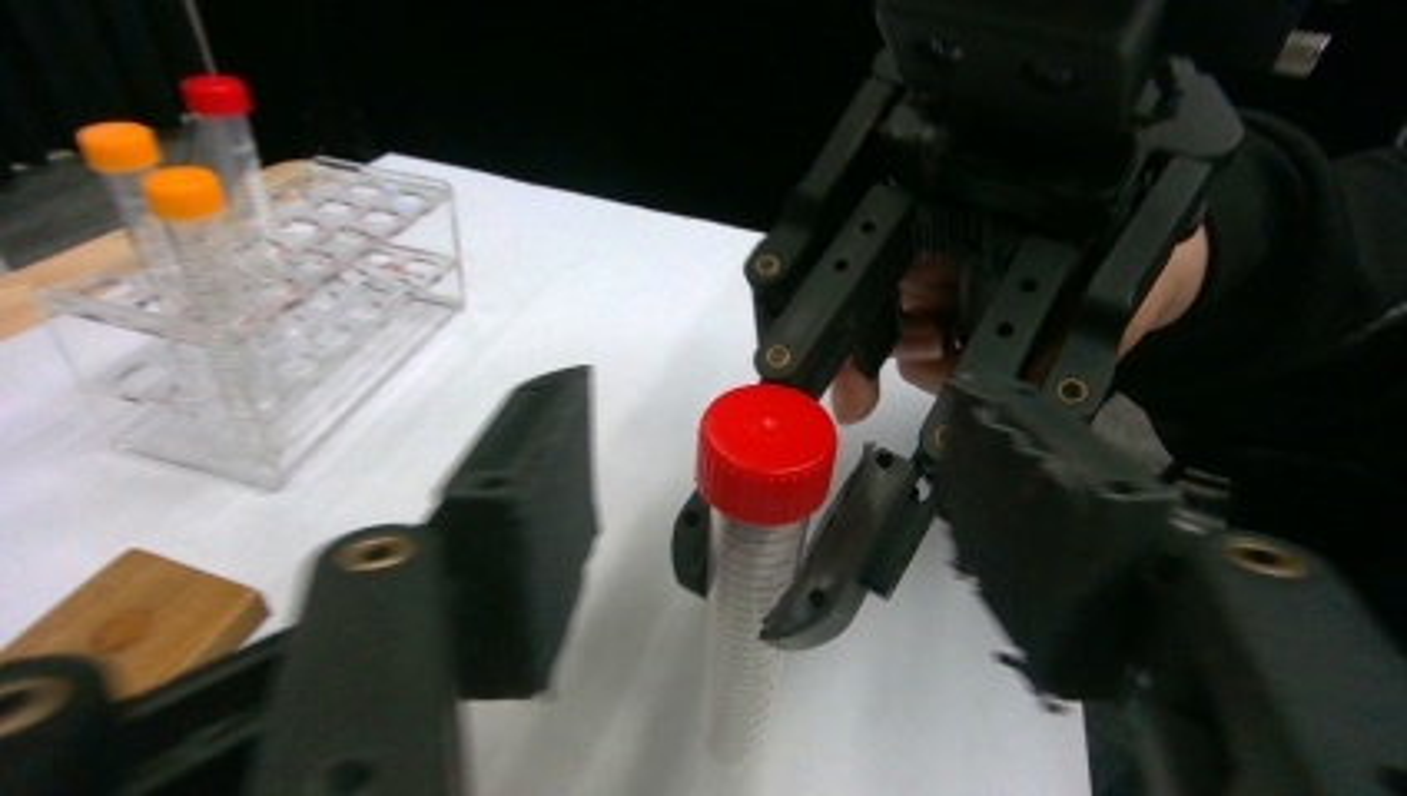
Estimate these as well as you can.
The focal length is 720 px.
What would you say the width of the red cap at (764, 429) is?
Around 2.0cm across.
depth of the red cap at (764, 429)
It's about 10.8cm away.
